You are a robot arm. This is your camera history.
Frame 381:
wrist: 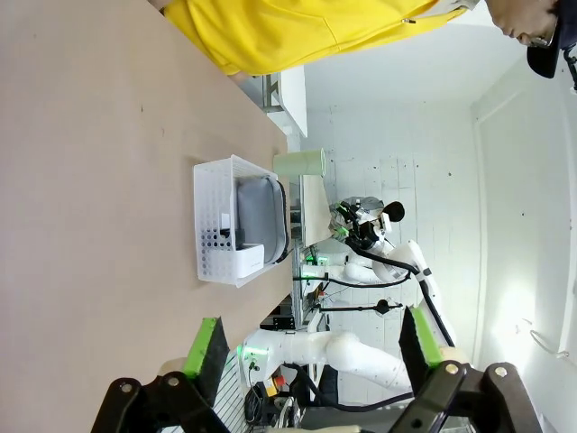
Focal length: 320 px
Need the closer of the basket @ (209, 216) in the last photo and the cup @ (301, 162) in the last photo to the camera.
The basket.
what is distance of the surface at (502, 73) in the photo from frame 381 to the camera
2634 mm.
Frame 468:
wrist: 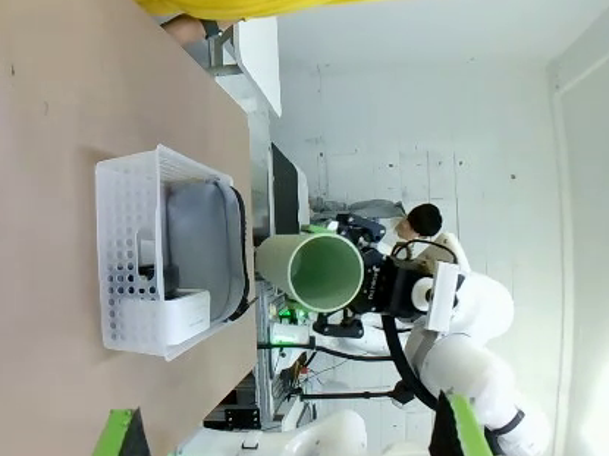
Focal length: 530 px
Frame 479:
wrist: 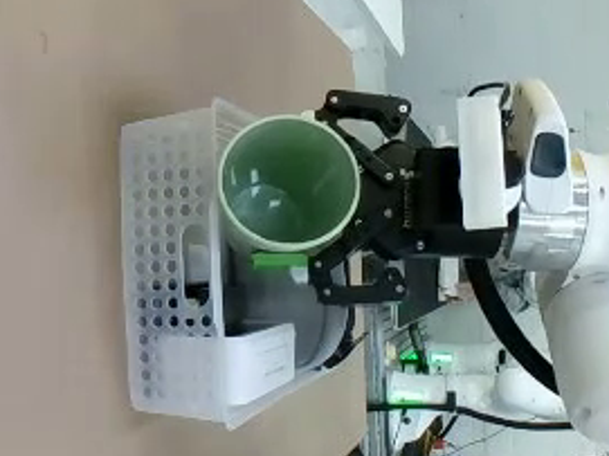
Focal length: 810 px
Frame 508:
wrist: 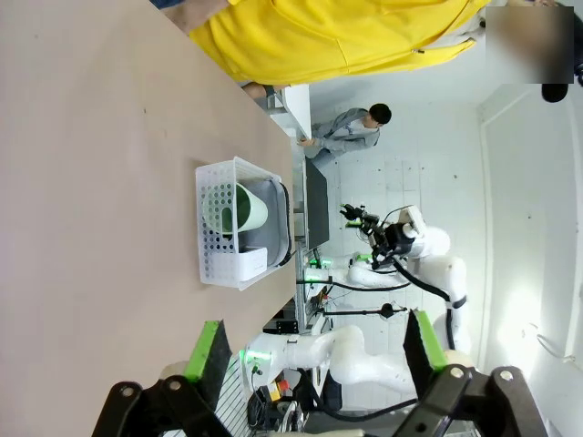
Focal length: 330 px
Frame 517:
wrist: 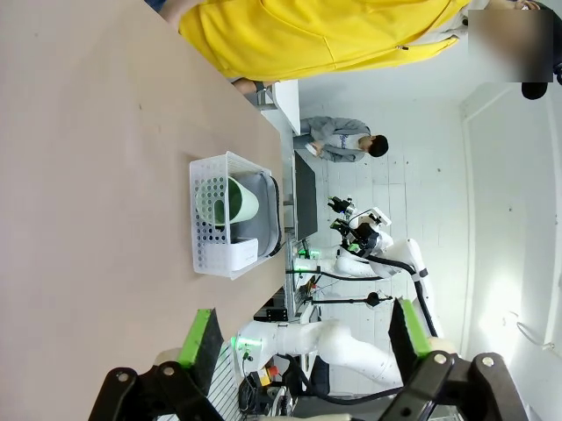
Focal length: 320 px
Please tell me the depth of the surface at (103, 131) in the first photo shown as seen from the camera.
315 mm.
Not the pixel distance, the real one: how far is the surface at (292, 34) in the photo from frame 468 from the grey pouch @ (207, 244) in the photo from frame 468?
3457 mm.
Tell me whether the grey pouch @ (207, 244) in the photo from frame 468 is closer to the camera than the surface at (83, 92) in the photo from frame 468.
No.
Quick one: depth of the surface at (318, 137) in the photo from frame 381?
4242 mm.
